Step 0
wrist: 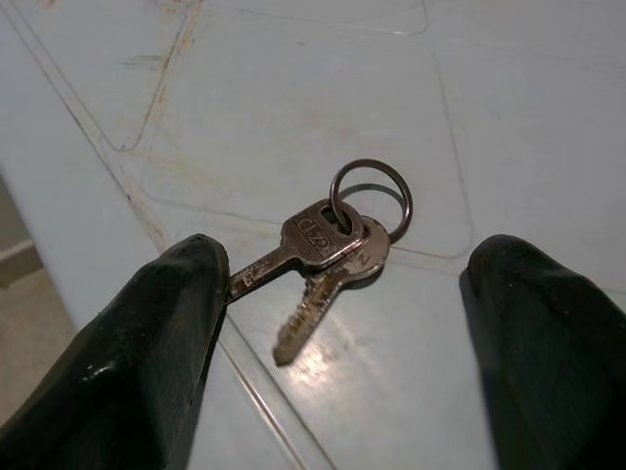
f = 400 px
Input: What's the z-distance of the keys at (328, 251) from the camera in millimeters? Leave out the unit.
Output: 104
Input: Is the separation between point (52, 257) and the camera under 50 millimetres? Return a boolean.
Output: False
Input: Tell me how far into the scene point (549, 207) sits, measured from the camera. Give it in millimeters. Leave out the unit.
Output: 124
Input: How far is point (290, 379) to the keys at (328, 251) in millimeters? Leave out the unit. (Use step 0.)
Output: 33
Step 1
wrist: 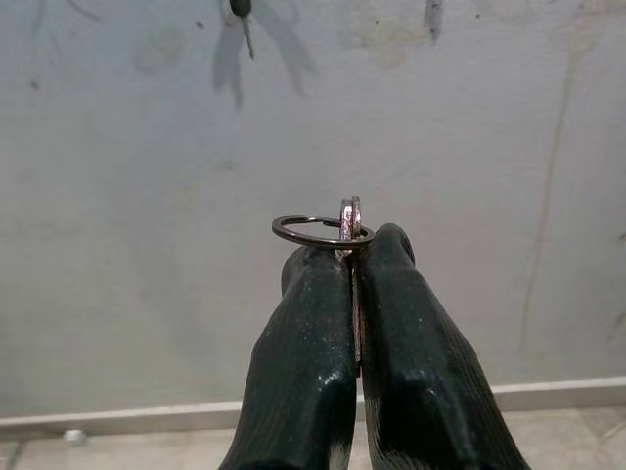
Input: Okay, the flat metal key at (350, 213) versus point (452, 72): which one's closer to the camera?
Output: flat metal key at (350, 213)
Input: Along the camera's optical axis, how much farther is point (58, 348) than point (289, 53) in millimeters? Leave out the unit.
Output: 329
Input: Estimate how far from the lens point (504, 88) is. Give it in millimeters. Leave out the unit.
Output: 480
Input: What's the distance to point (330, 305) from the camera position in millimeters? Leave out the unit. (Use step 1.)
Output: 66
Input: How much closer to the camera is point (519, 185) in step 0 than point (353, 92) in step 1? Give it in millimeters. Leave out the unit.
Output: 360
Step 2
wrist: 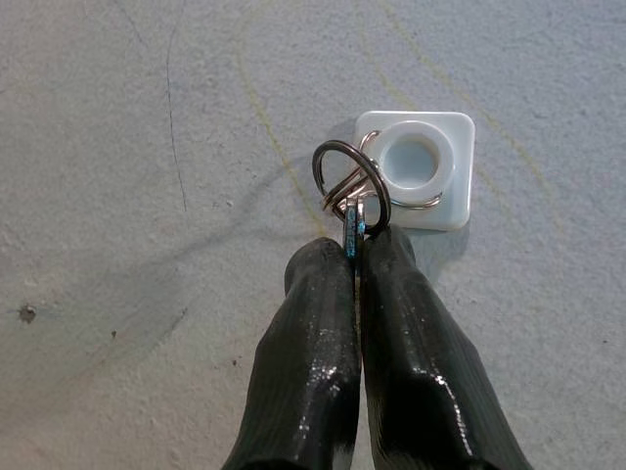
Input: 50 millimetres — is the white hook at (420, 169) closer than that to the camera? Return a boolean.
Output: False
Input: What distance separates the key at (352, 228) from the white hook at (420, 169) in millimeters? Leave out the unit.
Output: 39
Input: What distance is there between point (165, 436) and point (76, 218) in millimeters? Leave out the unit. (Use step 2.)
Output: 96
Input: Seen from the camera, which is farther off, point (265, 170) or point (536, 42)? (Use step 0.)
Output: point (536, 42)
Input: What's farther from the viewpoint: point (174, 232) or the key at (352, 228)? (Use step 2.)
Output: point (174, 232)
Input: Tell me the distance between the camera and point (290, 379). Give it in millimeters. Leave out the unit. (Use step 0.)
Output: 92
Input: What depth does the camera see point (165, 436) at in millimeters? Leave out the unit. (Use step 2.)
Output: 142
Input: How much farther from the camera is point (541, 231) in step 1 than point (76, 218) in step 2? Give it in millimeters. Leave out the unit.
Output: 426
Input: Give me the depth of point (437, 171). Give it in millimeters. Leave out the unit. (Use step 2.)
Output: 125
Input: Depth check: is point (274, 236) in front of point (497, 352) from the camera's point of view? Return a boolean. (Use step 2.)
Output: False
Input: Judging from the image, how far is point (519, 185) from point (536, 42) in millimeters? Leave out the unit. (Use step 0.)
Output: 91
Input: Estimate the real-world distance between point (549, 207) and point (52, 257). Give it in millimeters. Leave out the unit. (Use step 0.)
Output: 147
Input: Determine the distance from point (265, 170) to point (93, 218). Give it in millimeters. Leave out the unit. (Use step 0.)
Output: 52
